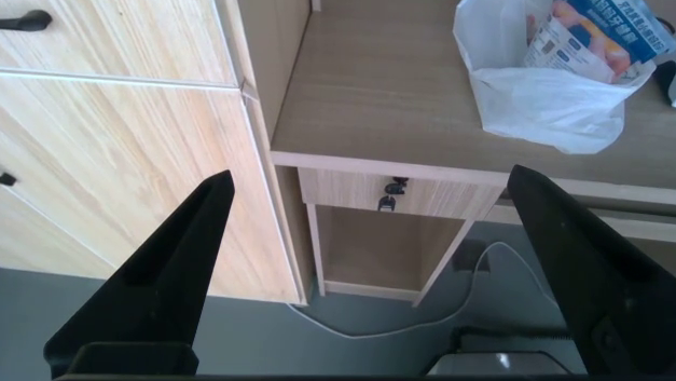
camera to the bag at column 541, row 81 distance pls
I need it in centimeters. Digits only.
40
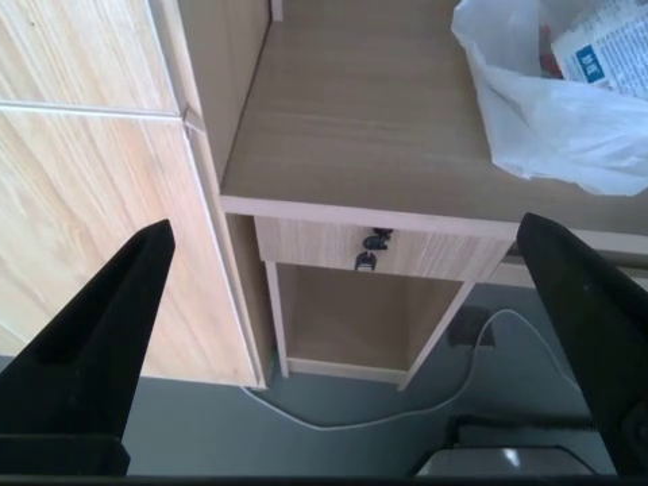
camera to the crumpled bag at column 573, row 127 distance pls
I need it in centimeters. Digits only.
41
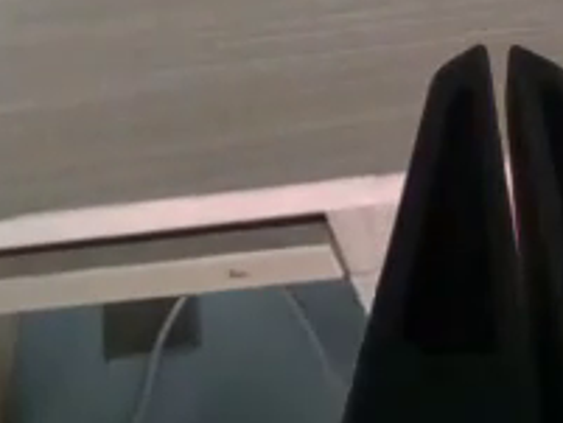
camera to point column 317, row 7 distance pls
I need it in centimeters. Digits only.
41
